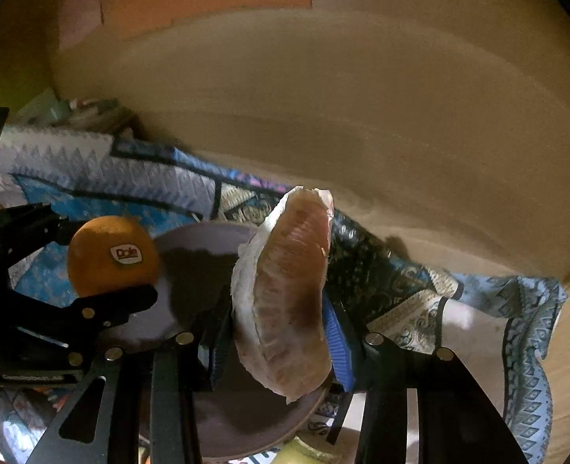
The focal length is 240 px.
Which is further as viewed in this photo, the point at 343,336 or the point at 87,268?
the point at 87,268

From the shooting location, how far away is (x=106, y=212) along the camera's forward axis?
0.667 ft

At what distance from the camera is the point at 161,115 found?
21.2cm

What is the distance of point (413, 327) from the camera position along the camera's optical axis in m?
0.180

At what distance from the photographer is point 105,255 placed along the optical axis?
0.108 meters

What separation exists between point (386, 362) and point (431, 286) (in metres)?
0.135

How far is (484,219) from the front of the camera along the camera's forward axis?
0.149m

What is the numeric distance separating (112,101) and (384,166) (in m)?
0.312

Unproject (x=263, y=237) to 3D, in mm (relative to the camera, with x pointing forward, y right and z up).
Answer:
(107, -10, -3)

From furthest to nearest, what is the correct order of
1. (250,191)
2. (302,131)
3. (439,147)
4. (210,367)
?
(250,191)
(302,131)
(439,147)
(210,367)

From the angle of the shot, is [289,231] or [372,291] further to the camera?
[372,291]

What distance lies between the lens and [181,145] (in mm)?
233

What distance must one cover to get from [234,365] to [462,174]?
0.693ft

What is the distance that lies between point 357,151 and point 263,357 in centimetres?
14.8

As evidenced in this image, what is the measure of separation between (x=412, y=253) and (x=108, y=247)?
235mm

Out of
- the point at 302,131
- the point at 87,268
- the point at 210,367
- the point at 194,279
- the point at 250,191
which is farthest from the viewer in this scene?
the point at 250,191

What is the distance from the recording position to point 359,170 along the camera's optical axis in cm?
17.7

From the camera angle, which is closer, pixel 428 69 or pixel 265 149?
pixel 428 69

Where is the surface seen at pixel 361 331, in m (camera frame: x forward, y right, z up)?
(0.082, 0.029, -0.037)

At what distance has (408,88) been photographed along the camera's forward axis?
0.385 feet

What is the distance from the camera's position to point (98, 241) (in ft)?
0.359

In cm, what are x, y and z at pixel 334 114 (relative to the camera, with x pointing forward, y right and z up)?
(15.3, 3.5, 8.2)

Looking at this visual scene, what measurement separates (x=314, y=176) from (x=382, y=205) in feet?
0.204
